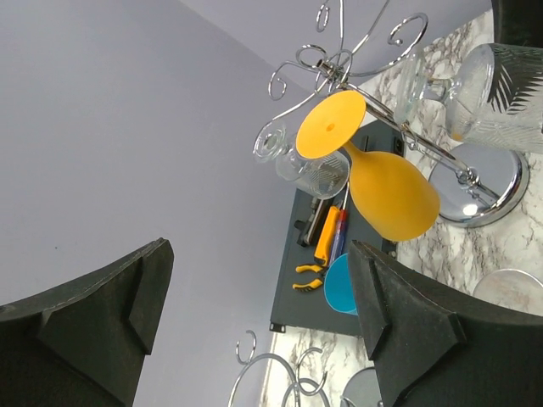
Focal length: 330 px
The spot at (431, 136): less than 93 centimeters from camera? yep
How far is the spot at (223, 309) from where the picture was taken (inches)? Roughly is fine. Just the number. 29
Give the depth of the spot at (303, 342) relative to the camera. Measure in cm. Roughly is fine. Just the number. 71
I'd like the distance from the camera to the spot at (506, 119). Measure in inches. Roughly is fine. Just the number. 9
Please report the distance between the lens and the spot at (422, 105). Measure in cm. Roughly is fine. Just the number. 68
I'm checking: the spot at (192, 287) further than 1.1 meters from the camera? nope
